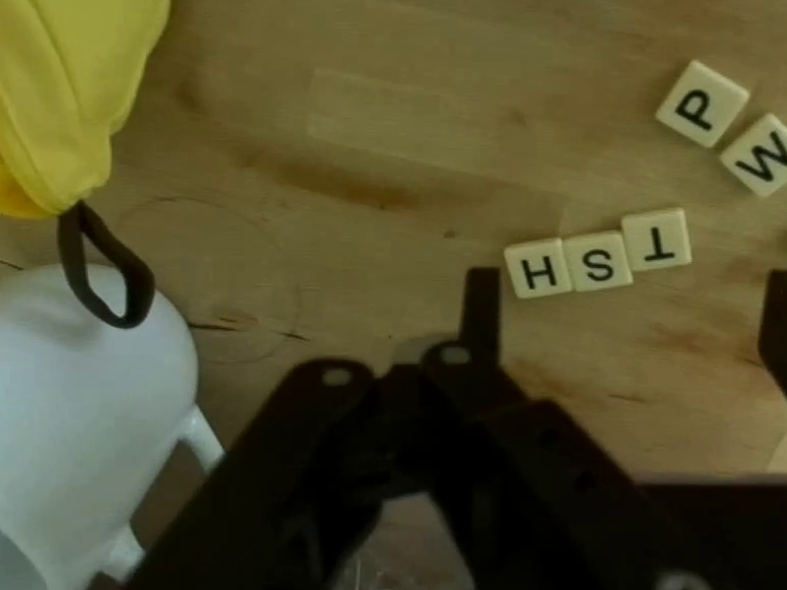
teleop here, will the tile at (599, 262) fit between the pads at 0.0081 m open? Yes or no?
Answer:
no
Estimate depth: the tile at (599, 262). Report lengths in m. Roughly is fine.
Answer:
0.23
